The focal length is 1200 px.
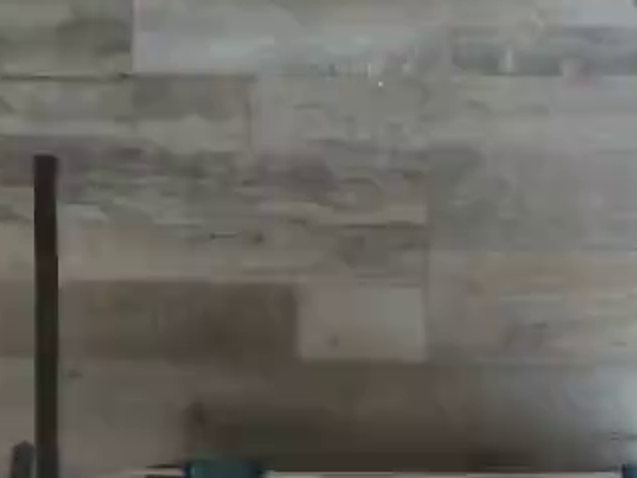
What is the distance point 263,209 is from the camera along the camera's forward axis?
3.271ft

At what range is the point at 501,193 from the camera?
98.6cm

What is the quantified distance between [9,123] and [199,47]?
0.554 feet

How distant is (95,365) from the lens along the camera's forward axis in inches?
39.22

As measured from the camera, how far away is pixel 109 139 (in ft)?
3.307

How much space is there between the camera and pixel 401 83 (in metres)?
0.998

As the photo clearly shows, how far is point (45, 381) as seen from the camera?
0.997m

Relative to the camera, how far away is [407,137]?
0.994 m

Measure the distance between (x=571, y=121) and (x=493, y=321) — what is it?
17.5 centimetres

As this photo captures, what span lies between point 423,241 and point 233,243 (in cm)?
15.7

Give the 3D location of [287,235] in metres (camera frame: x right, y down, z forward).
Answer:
(-0.026, -0.003, 0.994)

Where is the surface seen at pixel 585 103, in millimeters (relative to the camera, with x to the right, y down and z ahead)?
(218, -111, 989)

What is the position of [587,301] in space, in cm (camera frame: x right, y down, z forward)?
(22.0, 5.0, 97.6)

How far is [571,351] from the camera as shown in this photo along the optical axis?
0.973 m

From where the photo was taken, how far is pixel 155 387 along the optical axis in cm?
99.2

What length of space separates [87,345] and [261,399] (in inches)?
5.93

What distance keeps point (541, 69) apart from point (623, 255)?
0.545 ft

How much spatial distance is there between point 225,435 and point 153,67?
30.9 centimetres
